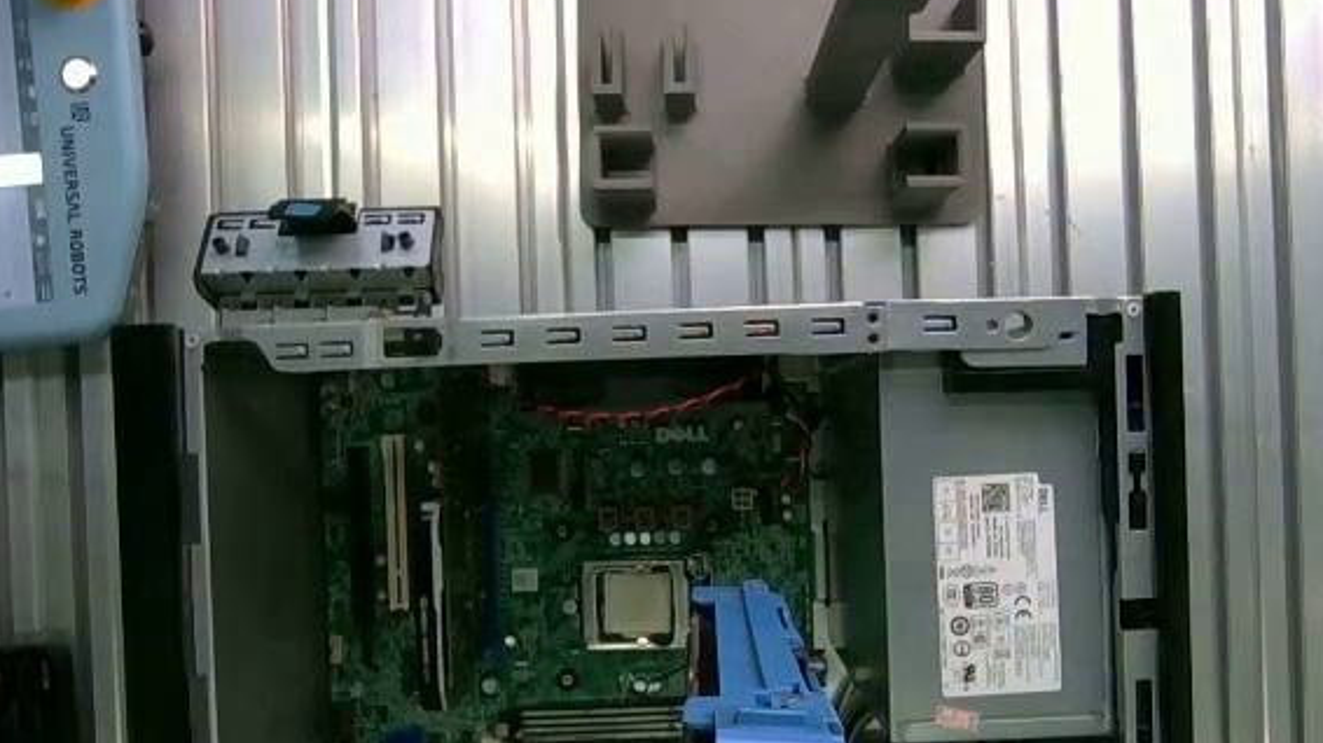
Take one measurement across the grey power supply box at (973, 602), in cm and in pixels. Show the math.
Actual span ≈ 12.0 cm
Edges: (962, 393), (980, 734)
Span in pixels = √((980 − 962)² + (734 − 393)²) = 341 px
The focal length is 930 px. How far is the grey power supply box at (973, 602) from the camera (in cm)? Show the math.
Distance = focal length × actual span / span in pixels = 930 × 12.0 / 341 = 32.7 cm
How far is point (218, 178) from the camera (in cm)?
47.7
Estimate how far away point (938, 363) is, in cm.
32.3
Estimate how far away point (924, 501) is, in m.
0.323
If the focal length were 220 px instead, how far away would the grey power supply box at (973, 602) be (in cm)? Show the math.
Distance = focal length × actual span / span in pixels = 220 × 12.0 / 341 = 7.7 cm
